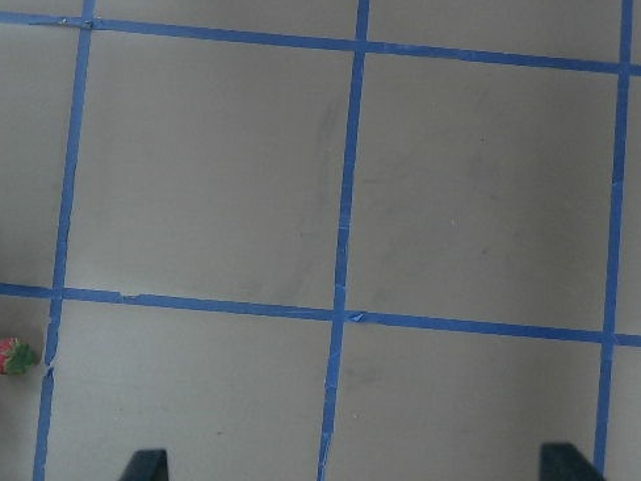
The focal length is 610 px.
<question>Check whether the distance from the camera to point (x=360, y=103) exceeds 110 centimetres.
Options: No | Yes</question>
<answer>No</answer>
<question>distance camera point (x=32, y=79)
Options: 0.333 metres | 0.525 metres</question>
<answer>0.525 metres</answer>
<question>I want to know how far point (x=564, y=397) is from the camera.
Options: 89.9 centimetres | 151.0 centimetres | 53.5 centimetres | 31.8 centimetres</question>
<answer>53.5 centimetres</answer>
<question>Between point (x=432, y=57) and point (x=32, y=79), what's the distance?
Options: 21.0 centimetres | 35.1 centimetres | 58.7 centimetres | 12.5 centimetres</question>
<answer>35.1 centimetres</answer>
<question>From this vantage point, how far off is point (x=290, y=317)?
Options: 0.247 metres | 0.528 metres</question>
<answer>0.528 metres</answer>
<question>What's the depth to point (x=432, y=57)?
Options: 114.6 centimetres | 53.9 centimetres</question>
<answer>53.9 centimetres</answer>
